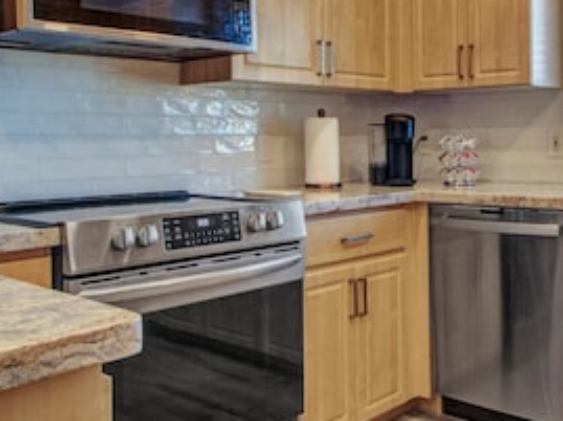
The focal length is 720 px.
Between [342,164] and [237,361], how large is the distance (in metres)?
1.46

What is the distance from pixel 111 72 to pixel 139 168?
0.37 m

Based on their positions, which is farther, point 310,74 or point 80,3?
point 310,74

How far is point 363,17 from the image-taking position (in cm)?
314

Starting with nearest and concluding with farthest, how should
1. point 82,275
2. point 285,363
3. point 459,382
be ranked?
1. point 82,275
2. point 285,363
3. point 459,382

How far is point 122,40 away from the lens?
7.49 feet

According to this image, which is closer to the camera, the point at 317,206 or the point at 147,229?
the point at 147,229

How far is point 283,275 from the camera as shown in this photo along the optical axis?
2.43 meters

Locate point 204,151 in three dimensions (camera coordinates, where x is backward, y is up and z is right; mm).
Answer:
(-3028, 247, -303)

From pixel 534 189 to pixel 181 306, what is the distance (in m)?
1.53

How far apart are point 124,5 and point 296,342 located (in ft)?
3.98

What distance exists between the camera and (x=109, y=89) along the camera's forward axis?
2735 millimetres

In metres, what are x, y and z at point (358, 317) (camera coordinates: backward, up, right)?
(-2.77, -0.40, 0.30)

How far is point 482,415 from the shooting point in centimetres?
290

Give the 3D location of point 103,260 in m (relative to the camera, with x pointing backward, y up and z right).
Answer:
(-1.99, -0.12, -0.44)

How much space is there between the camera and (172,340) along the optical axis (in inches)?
84.1

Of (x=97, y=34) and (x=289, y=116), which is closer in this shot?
(x=97, y=34)

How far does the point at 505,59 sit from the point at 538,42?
163 millimetres

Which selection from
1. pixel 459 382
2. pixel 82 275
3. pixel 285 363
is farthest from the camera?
pixel 459 382

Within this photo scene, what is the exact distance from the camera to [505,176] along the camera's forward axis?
3.33m

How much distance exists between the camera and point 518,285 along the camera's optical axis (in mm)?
2657

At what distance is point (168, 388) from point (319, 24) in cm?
158

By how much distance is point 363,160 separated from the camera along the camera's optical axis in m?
3.61
